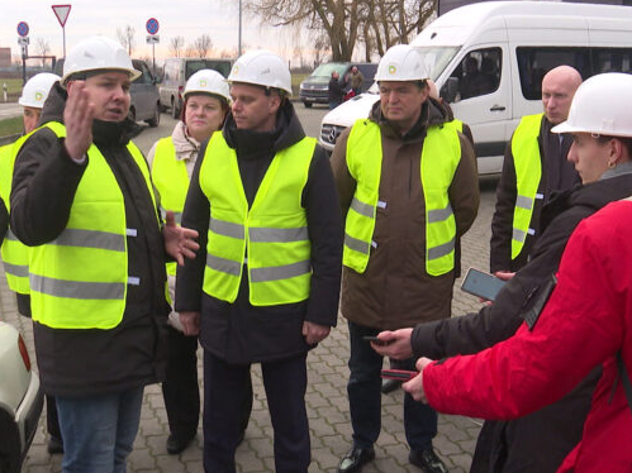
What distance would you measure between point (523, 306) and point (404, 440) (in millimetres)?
2482

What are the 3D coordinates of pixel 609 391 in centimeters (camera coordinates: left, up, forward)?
(-63, -33, 166)

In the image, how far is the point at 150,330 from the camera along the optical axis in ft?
9.63

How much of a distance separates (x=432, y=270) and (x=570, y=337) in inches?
90.8

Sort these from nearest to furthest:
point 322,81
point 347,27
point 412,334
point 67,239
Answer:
point 412,334 → point 67,239 → point 322,81 → point 347,27

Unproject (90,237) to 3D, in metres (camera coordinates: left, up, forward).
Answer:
(0.76, 0.00, 2.78)

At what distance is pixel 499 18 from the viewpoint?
11806mm

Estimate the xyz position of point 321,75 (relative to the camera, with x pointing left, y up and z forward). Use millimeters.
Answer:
(-217, 6608, 32640)

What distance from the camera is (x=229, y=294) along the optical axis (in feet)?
11.0

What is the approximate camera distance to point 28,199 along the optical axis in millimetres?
2561

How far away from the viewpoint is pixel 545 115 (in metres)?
4.10

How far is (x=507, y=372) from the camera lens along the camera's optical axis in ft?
5.68

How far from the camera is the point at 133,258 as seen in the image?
2.89 meters

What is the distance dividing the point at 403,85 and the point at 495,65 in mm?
8422

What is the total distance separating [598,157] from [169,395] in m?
2.79

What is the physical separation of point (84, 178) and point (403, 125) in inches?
66.9

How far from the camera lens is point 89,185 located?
9.02ft

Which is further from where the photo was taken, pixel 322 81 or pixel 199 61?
pixel 322 81

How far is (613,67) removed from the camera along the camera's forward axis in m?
12.9

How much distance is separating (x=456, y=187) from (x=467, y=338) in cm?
187

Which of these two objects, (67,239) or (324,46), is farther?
(324,46)

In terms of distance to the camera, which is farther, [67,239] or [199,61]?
[199,61]

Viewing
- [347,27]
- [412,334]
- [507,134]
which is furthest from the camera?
[347,27]
